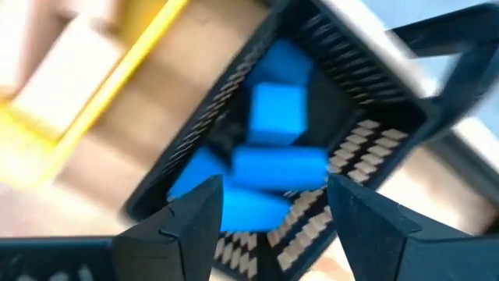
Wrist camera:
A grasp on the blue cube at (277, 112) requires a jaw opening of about 3.3 cm.
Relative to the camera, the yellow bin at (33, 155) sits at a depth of 12.2 cm.
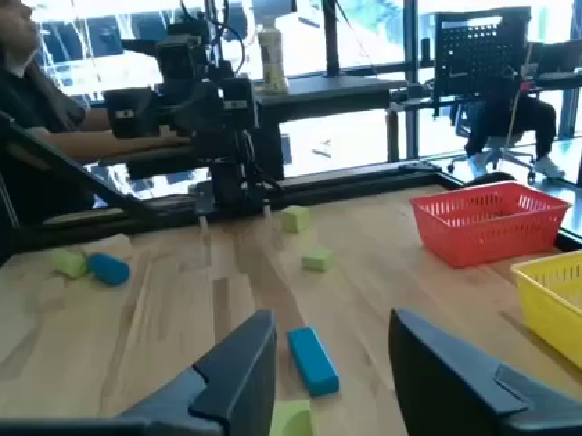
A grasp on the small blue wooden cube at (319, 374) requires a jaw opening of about 2.7 cm.
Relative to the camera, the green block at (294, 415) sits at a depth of 29.3 cm.
